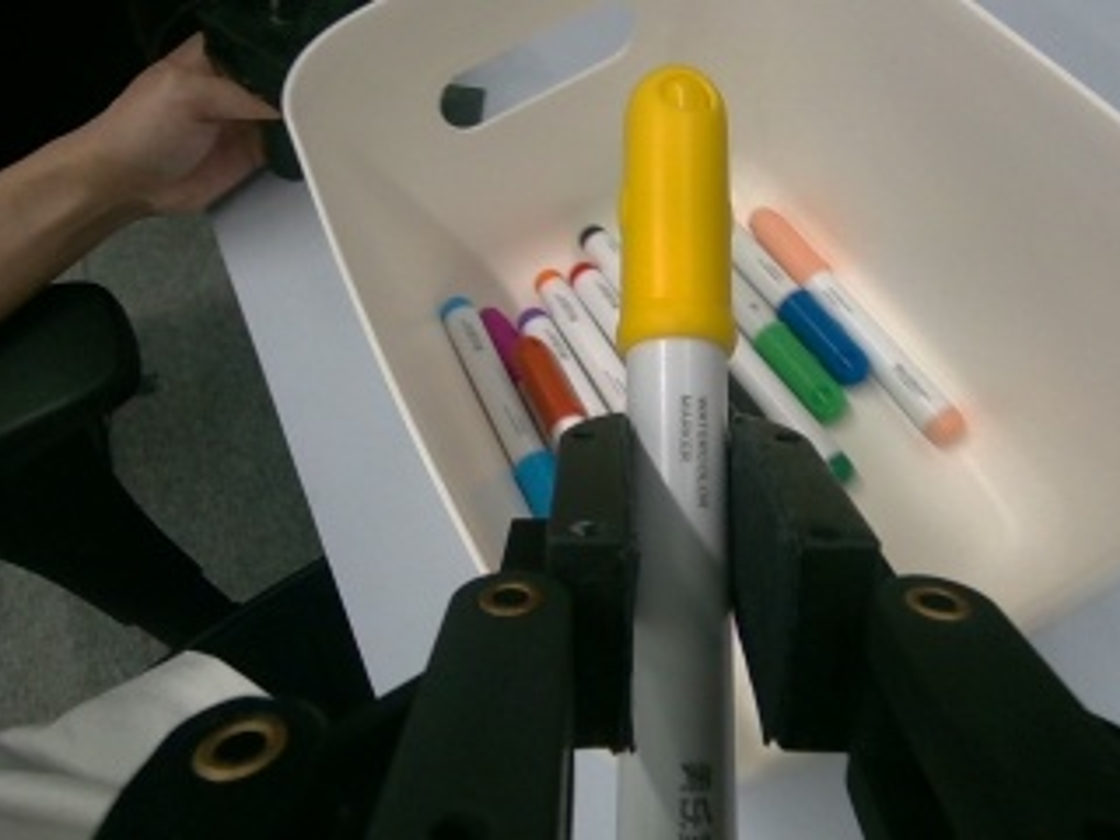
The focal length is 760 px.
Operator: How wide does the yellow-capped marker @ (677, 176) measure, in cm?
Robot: 1.7 cm
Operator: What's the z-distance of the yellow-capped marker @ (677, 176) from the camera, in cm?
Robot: 11.2 cm
